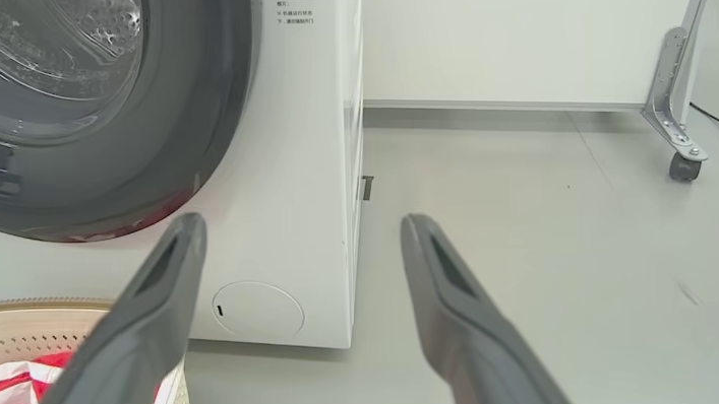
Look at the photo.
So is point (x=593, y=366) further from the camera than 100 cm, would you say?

no

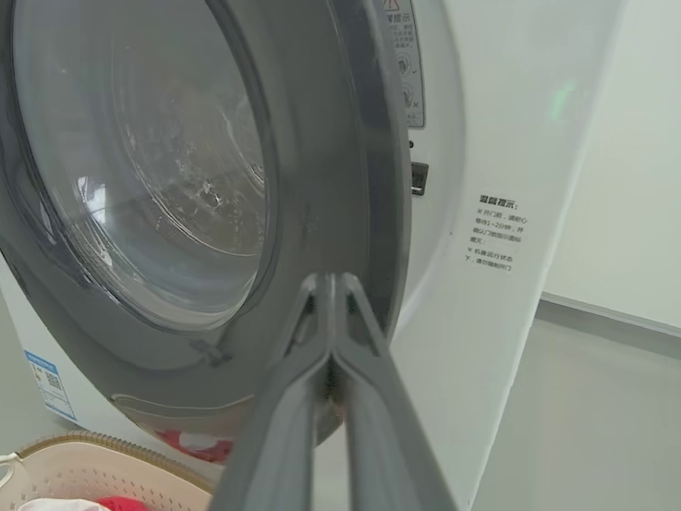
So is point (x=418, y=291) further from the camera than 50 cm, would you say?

no

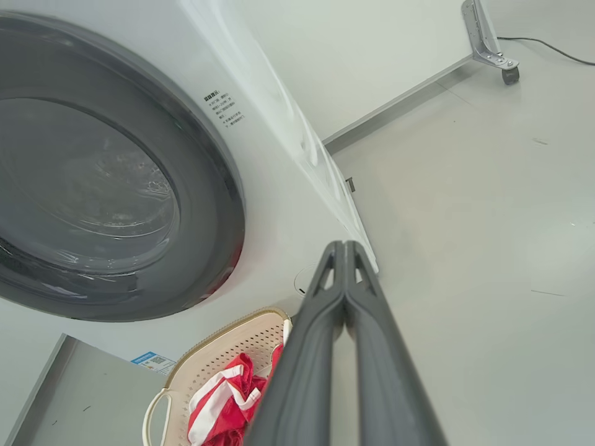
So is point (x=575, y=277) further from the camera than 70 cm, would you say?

no

